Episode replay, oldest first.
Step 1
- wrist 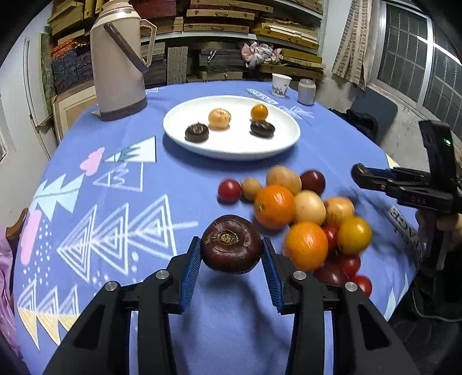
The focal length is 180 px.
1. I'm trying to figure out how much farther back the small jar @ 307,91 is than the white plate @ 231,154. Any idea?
Approximately 27.2cm.
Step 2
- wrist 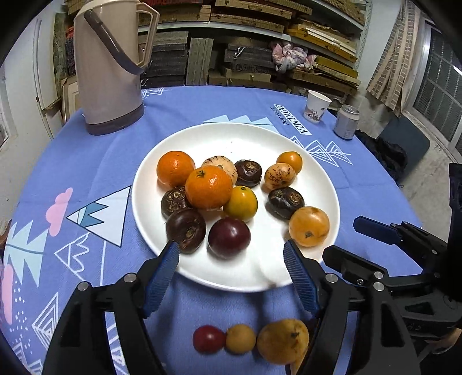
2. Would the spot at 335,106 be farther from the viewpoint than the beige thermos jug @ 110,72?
Yes.
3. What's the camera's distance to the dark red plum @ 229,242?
Approximately 15.0cm.
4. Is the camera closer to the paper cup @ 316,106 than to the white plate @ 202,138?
No.
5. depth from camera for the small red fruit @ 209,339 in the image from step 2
Approximately 10.7cm.
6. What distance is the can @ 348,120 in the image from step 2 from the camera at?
Approximately 37.3cm.
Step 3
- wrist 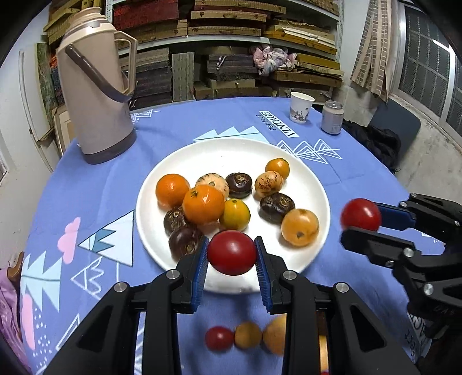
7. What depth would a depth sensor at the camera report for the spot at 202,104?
Approximately 53.8cm.
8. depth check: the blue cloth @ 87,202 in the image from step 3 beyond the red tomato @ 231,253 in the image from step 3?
Yes.
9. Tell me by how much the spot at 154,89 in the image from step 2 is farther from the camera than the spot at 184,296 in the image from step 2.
Approximately 30.2cm.
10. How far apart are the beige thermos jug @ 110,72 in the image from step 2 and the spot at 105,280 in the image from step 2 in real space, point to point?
Approximately 34.8cm.
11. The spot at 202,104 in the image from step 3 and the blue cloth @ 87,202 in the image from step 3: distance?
Approximately 46.6cm.
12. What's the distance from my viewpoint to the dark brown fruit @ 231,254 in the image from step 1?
Approximately 10.5cm.
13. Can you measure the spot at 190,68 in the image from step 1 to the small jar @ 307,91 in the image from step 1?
Approximately 155.4cm.
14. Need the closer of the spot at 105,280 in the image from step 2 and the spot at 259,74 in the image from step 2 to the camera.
The spot at 105,280 in the image from step 2.
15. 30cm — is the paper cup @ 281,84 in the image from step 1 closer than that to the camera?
No.
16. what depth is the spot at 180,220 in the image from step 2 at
Approximately 15.2cm.
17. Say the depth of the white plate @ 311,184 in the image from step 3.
Approximately 25.2cm.
